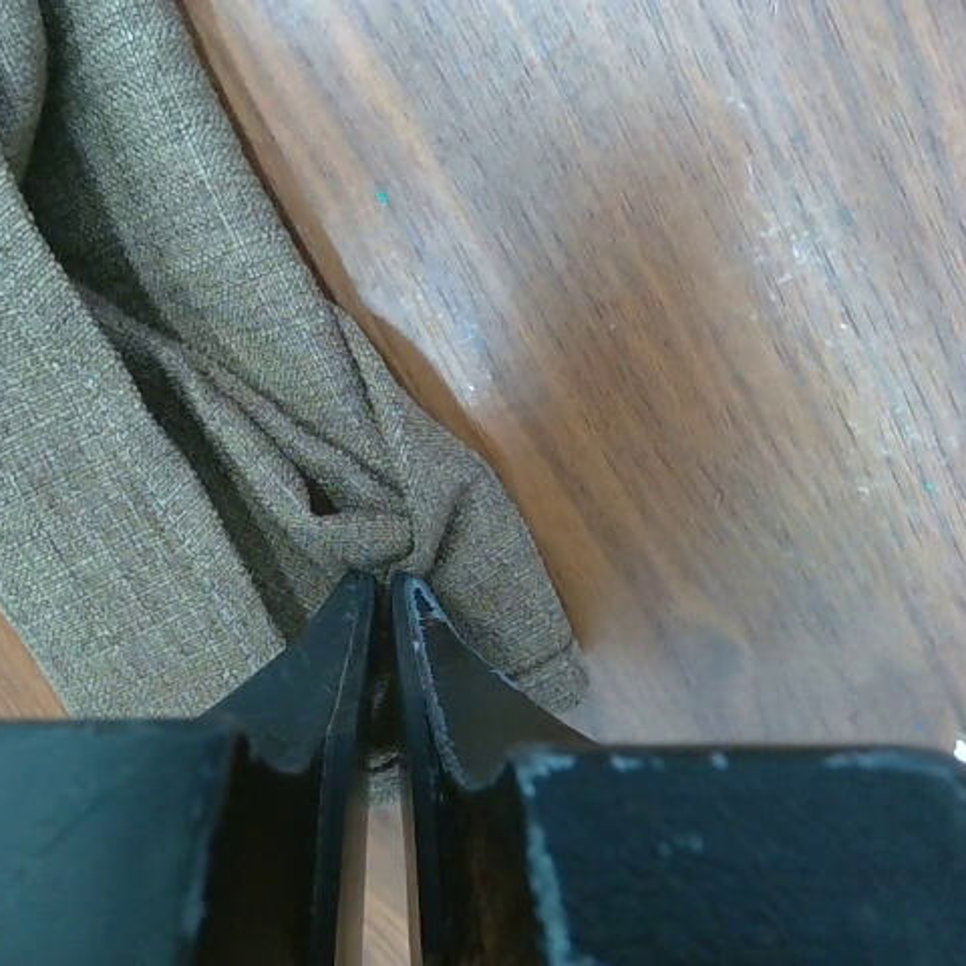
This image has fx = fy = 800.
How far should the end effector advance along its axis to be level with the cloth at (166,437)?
About 1.4 centimeters, forward only.
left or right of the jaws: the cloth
Left.
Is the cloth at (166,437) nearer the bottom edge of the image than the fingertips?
No.
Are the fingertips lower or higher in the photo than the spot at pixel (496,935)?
The fingertips are higher in the photo.
